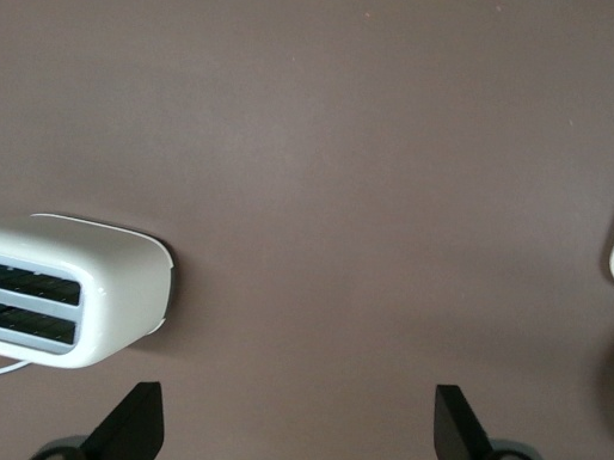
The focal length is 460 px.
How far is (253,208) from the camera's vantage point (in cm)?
60.3

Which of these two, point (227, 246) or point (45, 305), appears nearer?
point (45, 305)

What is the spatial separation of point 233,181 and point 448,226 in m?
0.28

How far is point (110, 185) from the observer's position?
62.8 centimetres

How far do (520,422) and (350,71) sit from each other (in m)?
0.49

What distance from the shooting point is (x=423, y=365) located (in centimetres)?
58.6

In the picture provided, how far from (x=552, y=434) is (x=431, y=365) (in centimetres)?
17.7

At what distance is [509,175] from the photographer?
0.56 meters

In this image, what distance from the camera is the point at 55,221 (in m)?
0.60

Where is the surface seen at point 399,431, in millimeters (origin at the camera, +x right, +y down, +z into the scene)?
(121, 265, 596)

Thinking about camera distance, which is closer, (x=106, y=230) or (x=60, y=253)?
(x=60, y=253)

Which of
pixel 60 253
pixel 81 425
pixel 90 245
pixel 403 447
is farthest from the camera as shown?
pixel 81 425

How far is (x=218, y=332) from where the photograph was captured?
0.62m

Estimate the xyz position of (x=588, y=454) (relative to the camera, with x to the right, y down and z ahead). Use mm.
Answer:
(359, 287, 566)

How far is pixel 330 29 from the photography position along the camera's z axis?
1.883ft

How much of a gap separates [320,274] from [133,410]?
470 mm

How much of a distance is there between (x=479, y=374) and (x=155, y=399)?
52.3 centimetres

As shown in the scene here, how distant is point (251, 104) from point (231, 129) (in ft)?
0.14

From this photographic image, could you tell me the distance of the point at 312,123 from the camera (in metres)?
0.58

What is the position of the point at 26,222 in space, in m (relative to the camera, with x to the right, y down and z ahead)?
(-0.333, -0.008, 0.563)

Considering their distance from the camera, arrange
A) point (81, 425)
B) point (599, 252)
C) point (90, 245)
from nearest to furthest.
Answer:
1. point (90, 245)
2. point (599, 252)
3. point (81, 425)

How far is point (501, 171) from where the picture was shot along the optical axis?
557 mm

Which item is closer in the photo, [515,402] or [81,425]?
[515,402]
